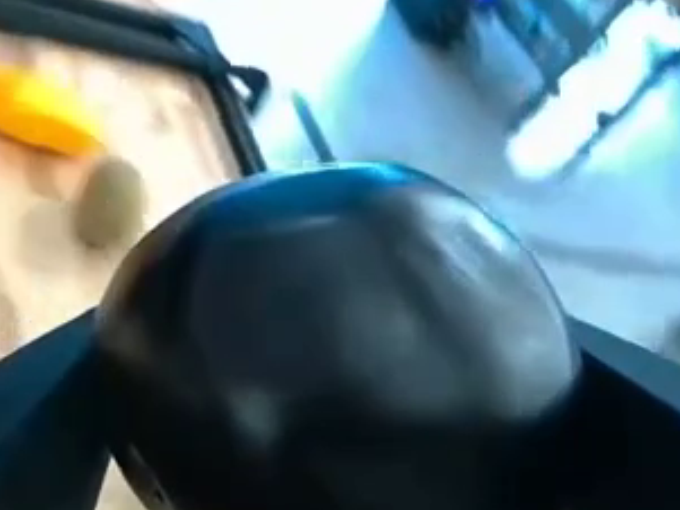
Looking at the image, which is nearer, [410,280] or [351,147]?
[410,280]

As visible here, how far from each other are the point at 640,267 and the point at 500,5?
4.590 ft

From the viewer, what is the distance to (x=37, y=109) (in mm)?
541

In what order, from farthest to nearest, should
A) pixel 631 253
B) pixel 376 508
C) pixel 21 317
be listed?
pixel 631 253 → pixel 21 317 → pixel 376 508

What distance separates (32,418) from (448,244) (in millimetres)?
47

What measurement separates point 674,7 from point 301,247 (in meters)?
3.717

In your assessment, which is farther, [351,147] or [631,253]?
[631,253]

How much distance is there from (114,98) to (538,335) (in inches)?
25.50

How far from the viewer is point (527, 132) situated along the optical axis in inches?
142.20

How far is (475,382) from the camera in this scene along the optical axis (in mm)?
77

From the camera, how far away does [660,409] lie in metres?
0.078

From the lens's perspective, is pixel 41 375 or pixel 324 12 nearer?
pixel 41 375

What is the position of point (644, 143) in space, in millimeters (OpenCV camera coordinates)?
(1694, -632, 4288)

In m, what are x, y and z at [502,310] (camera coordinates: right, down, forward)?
(0.017, 0.006, 0.081)

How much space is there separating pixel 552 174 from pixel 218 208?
3497 millimetres

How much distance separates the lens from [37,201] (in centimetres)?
53.6

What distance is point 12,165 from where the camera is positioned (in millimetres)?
544

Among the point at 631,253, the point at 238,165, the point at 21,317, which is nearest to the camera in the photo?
the point at 21,317

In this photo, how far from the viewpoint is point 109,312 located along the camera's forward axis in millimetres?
87

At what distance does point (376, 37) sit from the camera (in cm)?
341.5

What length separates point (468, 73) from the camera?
371.8 cm

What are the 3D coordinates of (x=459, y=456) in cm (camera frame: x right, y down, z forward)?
(1.2, 2.0, 7.6)

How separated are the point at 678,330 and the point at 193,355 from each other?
327.9 cm
